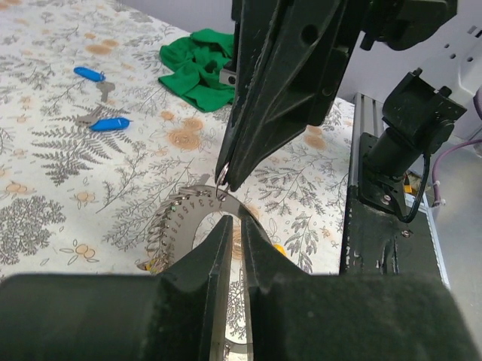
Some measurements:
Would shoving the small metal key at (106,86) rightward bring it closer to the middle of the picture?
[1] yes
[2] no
1

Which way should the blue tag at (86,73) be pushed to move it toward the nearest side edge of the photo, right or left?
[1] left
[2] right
1

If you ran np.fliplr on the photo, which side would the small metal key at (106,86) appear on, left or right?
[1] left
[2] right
2

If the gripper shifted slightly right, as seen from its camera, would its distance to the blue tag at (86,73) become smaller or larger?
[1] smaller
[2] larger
2

